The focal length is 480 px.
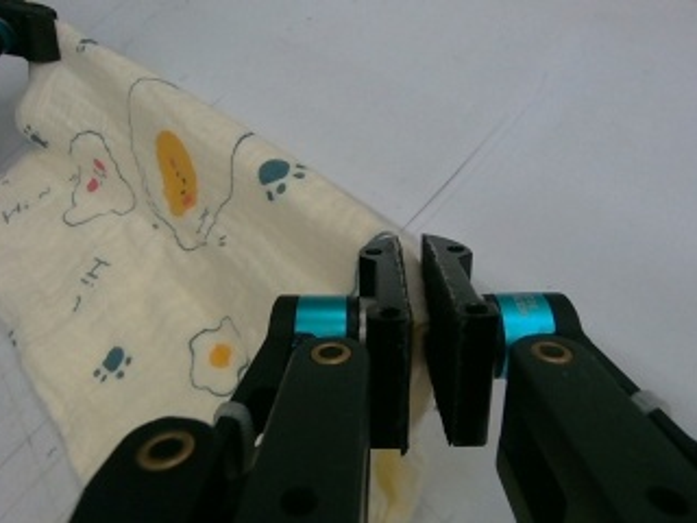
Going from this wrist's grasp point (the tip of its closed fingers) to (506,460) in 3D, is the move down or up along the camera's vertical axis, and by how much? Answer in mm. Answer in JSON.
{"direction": "down", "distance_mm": 25}

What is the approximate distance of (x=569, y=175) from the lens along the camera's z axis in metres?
0.16

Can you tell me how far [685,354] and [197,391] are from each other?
15.3 centimetres

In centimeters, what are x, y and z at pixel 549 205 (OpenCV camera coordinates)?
(6.9, -1.9, 16.1)

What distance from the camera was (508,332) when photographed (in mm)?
78

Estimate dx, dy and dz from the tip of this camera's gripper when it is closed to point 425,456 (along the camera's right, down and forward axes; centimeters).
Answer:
(1.0, 4.8, 2.0)

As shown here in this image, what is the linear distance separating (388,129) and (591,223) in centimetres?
9.2

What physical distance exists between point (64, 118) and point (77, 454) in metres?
0.17

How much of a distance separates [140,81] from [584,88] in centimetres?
18.7

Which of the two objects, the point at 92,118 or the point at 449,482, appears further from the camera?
the point at 92,118

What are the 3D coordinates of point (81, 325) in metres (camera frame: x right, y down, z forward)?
(-0.113, 0.027, 0.204)

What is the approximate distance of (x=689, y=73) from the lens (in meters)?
0.17

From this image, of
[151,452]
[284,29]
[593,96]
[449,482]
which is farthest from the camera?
[284,29]

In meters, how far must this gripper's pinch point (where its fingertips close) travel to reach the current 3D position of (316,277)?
0.06

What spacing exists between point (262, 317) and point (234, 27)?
21.0 centimetres

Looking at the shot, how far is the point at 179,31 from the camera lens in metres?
0.31

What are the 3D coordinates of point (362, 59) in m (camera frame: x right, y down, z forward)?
(0.007, -0.100, 0.234)

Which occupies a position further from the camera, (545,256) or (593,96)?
(593,96)

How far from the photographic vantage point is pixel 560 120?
0.18 metres

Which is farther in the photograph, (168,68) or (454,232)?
(168,68)

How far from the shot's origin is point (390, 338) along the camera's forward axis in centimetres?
7.5

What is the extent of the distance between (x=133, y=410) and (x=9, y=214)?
15.4cm

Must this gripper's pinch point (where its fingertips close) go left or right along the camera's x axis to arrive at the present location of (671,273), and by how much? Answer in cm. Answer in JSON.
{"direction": "right", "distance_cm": 8.4}

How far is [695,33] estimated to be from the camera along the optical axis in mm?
175

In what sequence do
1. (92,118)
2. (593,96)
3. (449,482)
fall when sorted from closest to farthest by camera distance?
1. (449,482)
2. (593,96)
3. (92,118)

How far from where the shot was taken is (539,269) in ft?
0.50

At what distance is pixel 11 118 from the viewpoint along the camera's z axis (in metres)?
0.33
